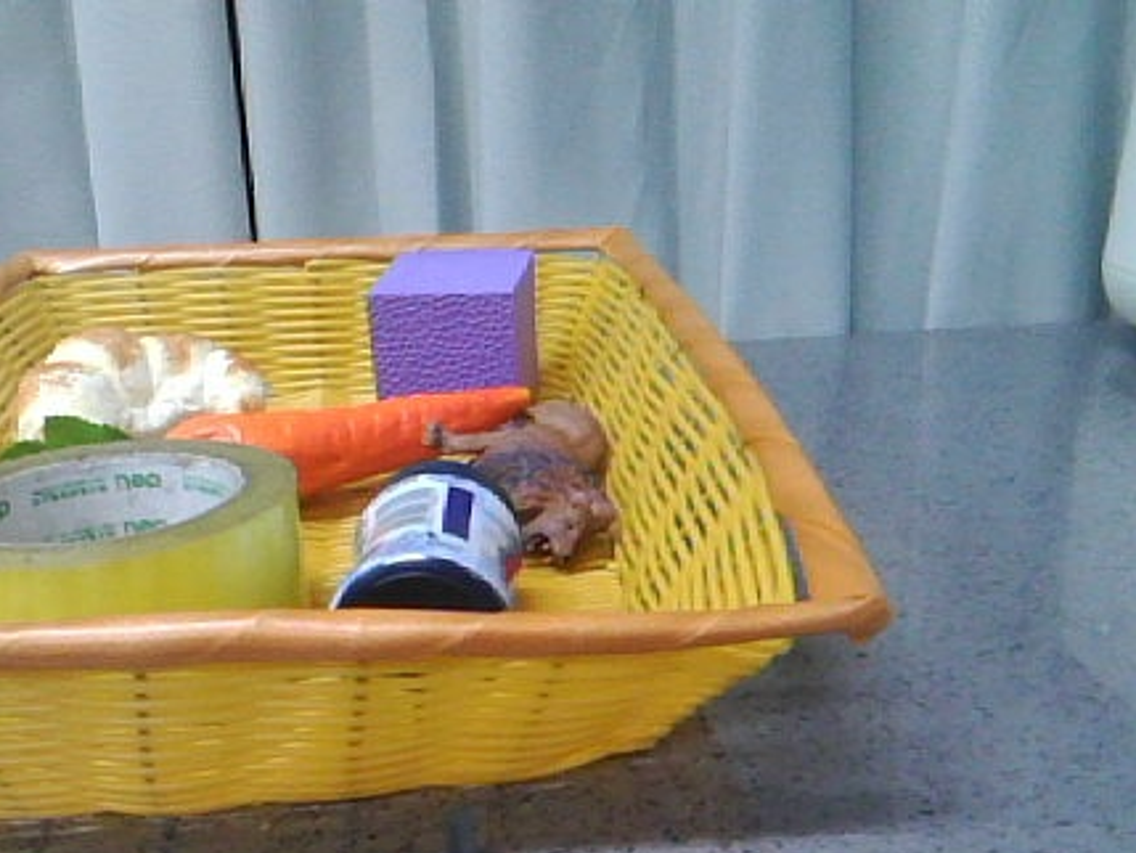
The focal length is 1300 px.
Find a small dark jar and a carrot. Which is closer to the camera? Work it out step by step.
Small dark jar: pixel (432, 541), depth ≈ 32.3 cm
Carrot: pixel (345, 433), depth ≈ 47.0 cm
Depths: 32.3 < 47.0
Closer to the camera: small dark jar
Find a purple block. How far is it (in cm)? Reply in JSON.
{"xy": [454, 324], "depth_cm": 51.0}
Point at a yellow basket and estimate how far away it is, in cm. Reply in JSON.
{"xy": [210, 708], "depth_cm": 27.1}
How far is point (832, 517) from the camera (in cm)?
29.3
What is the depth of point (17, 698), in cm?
26.6
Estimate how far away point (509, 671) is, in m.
0.267
